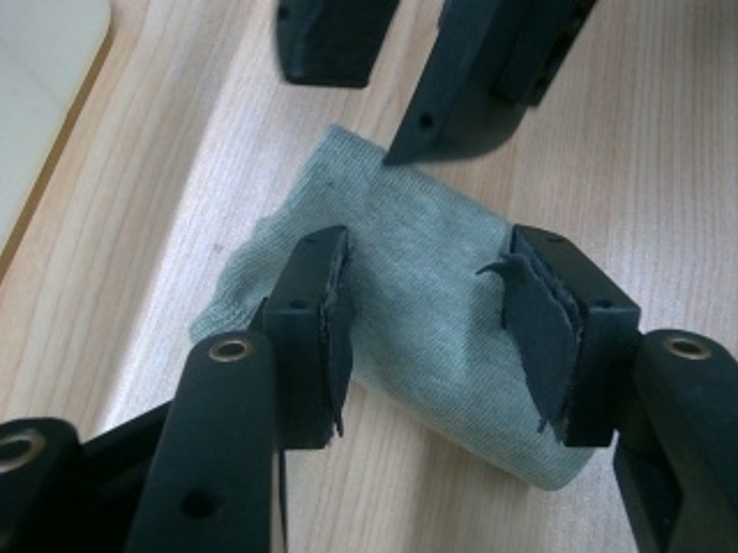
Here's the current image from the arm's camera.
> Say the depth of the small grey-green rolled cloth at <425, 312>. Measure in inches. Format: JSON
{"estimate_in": 3.8}
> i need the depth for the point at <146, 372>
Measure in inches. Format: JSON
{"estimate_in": 5.2}
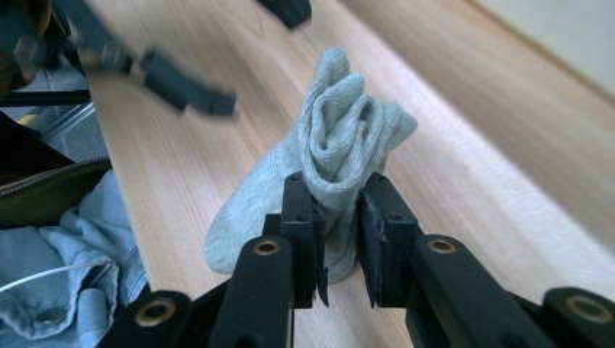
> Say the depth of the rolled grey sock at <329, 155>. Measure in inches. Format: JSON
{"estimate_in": 3.3}
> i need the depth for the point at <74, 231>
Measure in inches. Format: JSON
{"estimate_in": 10.1}
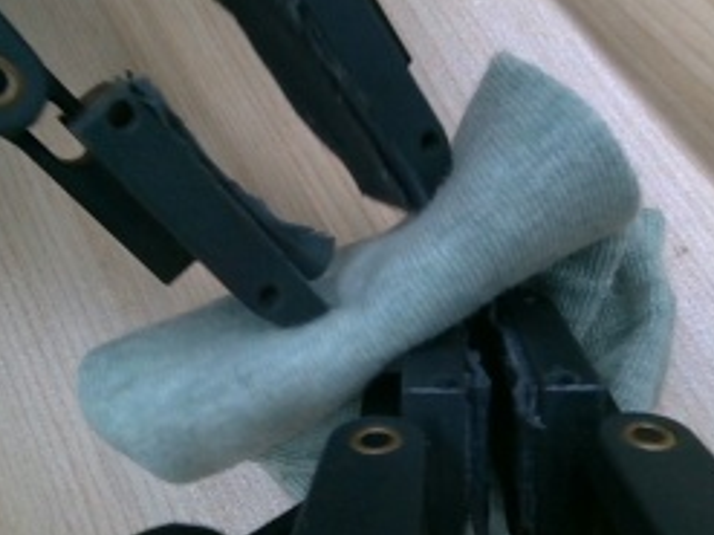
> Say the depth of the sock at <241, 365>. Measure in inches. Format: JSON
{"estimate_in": 2.8}
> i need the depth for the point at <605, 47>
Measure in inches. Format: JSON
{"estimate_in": 5.4}
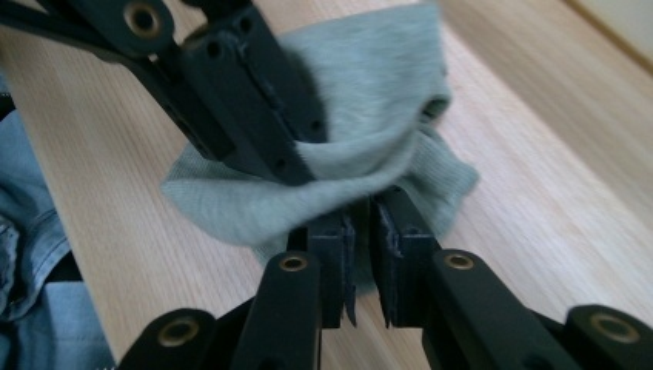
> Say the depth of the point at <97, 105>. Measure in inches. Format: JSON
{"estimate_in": 5.7}
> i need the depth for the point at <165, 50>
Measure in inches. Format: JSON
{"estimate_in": 2.4}
